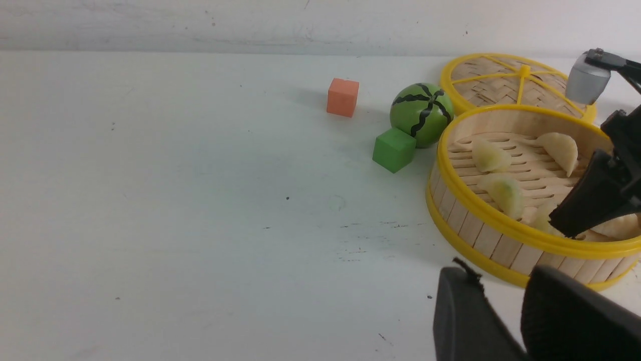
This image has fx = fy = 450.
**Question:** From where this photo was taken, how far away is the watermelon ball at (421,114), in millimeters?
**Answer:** 522 mm

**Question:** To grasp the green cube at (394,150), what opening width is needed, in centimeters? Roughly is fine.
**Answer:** 5 cm

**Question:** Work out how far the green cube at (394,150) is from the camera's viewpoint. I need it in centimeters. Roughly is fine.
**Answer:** 51 cm

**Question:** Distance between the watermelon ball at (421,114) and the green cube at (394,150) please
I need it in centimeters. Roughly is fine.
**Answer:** 5 cm

